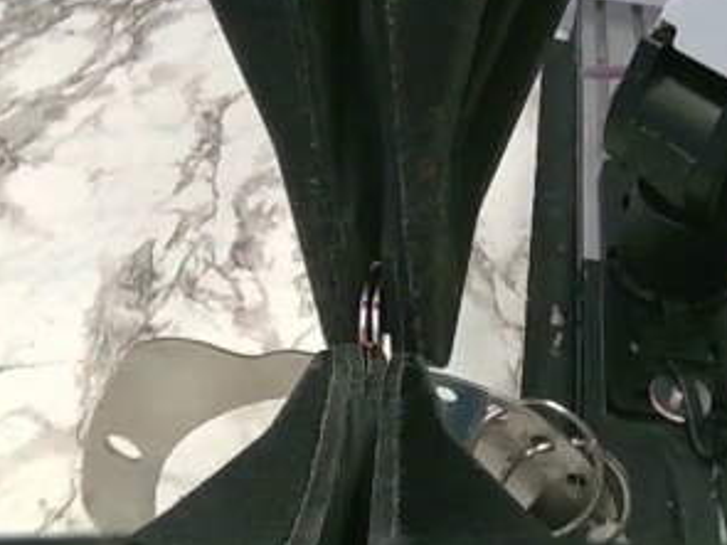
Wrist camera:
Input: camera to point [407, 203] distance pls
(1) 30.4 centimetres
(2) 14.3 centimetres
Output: (2)
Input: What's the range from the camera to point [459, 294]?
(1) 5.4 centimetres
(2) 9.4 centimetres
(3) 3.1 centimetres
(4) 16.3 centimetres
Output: (4)
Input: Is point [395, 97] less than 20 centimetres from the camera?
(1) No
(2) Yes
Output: (2)
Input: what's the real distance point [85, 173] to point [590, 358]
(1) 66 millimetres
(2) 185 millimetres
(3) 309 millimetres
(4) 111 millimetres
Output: (3)
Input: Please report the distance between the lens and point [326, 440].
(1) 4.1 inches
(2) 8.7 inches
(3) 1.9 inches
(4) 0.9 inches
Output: (1)
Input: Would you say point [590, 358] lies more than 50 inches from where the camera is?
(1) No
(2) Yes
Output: (1)
